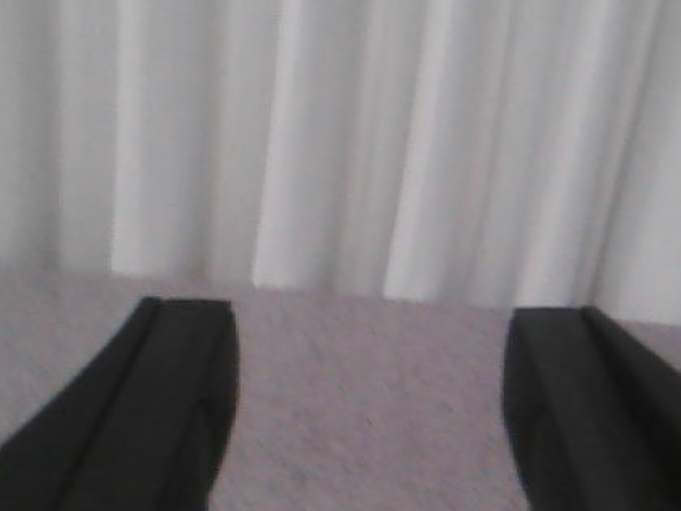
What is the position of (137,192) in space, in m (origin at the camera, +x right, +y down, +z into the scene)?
(-0.189, -0.059, 0.751)

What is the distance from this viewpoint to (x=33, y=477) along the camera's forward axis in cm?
7.9

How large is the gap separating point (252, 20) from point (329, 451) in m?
0.358

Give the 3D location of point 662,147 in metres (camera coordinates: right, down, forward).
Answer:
(0.295, -0.099, 0.715)

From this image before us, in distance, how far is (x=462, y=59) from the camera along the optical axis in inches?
26.69

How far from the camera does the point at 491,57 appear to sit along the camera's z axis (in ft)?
2.265

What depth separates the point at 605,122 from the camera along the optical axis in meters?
0.703

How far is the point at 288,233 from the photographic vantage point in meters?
0.767

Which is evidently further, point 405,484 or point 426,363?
point 426,363

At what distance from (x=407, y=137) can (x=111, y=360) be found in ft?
2.055

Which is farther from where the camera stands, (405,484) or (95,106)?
(95,106)

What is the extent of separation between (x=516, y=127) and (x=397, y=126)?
11.1 centimetres

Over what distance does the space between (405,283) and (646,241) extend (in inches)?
9.23

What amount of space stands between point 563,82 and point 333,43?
0.203 meters

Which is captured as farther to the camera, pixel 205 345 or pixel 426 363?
pixel 426 363

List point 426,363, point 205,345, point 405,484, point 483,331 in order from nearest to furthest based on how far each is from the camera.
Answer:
1. point 205,345
2. point 405,484
3. point 426,363
4. point 483,331

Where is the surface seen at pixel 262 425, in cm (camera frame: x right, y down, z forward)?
(-5.7, 12.5, 61.3)

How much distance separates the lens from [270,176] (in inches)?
28.53

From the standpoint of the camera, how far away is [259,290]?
78.9 centimetres

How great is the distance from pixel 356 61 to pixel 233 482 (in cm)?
36.1

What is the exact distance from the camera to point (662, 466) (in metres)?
0.084

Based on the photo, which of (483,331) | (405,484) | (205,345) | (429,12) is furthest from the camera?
(483,331)

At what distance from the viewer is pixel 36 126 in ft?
2.378
